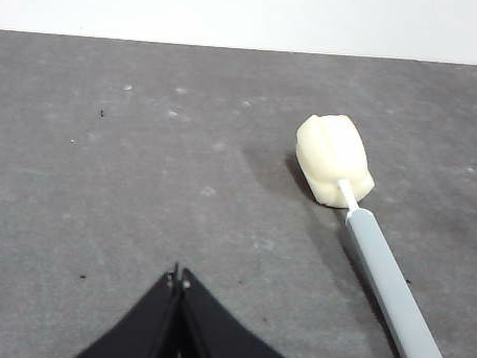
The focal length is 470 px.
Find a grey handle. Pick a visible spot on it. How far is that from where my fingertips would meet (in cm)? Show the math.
Where the fingertips would meet: at (181, 302), depth ≈ 12.3 cm
Grey handle: at (416, 347), depth ≈ 25.8 cm
Forward = object depth - fingertip depth = 25.8 - 12.3 = 13.5 cm
Right of the fingertips ≈ 12.8 cm
Down from the fingertips ≈ 5.6 cm
Straight-line distance = sqrt(forward^2 + right^2 + down^2) = sqrt(13.5^2 + 12.8^2 + 5.6^2) = 19.4 cm
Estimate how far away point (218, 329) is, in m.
0.095
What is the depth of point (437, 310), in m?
0.304
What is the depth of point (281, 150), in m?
0.469
